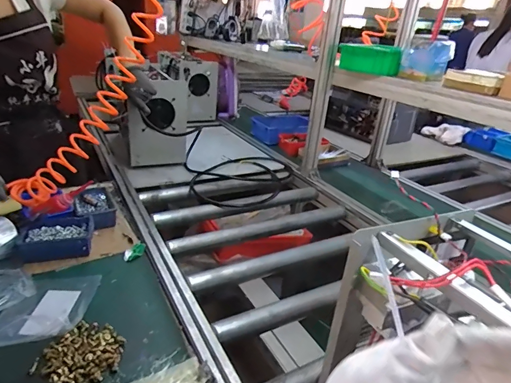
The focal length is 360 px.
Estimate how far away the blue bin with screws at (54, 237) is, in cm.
78.9
